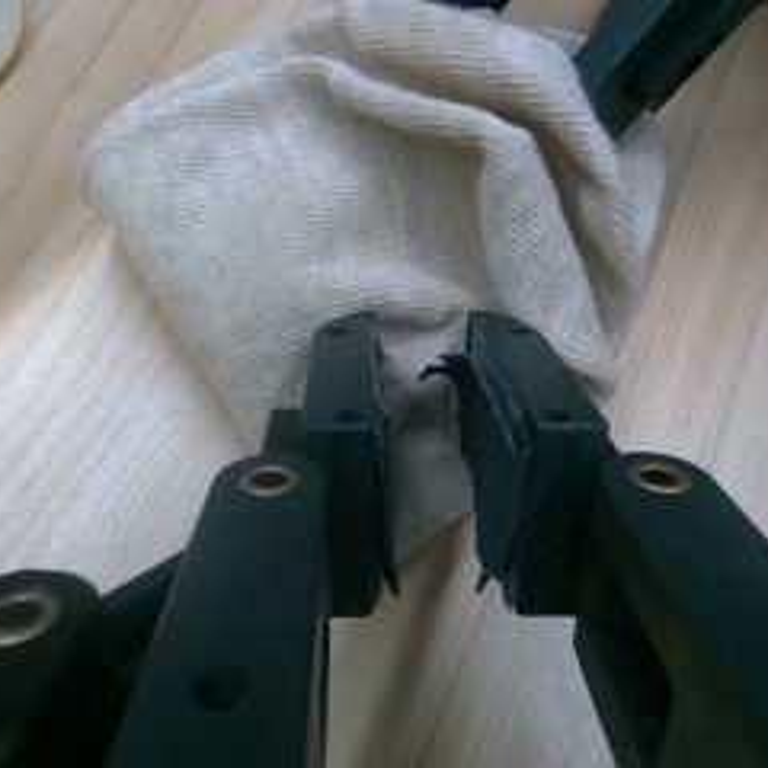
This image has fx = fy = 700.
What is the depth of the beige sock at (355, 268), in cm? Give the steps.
True span ≈ 7.1 cm
Edges: (203, 367), (590, 116)
Apparent span = sqrt((590 - 203)^2 + (367 - 116)^2) = 461 px
Distance = focal length * true span / apparent span = 700 * 7.1 / 461 = 10.8 cm
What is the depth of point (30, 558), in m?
0.11
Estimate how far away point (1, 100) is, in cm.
15.0
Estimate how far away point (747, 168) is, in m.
0.15
